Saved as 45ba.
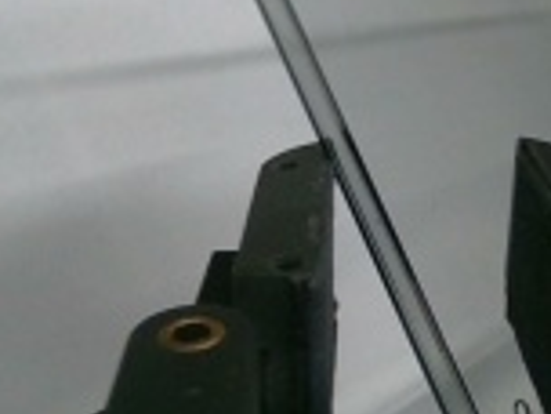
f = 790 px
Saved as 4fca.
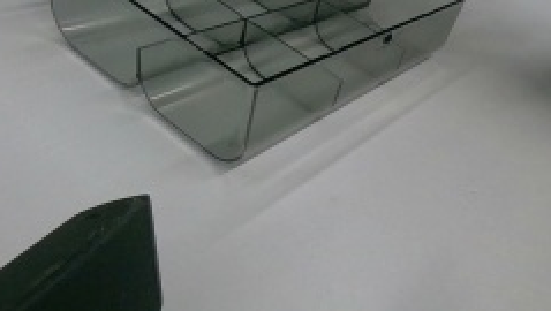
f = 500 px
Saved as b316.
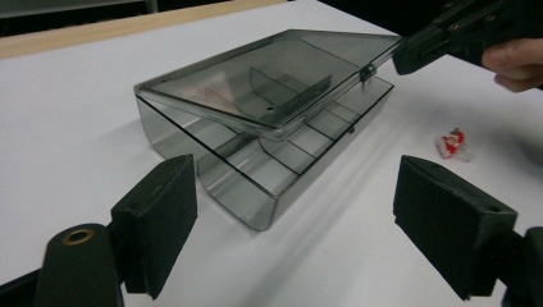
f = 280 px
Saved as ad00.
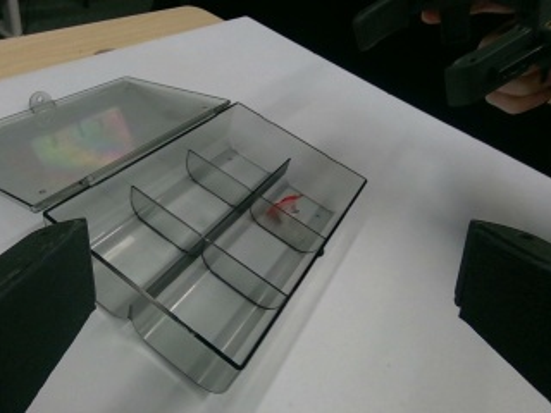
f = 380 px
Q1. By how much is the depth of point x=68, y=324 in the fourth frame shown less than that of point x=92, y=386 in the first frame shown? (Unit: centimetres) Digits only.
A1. 5.0

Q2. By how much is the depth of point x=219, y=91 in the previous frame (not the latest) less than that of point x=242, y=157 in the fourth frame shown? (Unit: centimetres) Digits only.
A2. 13.1

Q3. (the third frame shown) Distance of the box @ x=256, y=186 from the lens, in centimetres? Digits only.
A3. 14.4

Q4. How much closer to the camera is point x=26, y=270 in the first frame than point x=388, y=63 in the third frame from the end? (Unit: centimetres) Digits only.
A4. 13.9

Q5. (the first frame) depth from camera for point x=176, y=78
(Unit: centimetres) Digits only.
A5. 16.0

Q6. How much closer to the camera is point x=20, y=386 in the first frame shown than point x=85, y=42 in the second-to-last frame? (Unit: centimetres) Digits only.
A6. 23.4

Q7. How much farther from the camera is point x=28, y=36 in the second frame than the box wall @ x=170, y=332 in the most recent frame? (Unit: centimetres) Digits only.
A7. 8.5

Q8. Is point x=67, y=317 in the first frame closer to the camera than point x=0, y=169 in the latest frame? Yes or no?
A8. yes

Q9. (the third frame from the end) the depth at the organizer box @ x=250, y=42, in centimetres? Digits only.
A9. 25.2

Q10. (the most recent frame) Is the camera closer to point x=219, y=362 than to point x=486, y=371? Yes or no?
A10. yes

